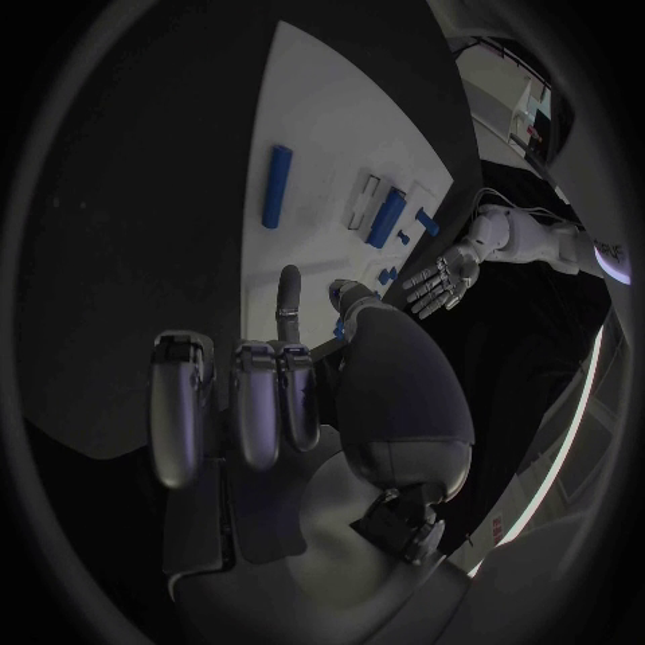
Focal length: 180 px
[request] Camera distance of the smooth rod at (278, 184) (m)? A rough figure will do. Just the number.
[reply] 0.11
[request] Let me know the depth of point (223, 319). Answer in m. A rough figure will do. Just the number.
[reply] 0.20
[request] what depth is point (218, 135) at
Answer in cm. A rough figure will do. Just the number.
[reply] 8
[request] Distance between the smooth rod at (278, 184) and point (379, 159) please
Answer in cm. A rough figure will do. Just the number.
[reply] 12
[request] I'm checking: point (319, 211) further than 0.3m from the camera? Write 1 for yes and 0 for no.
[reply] 0
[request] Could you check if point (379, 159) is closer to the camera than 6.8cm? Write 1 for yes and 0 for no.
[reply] 0
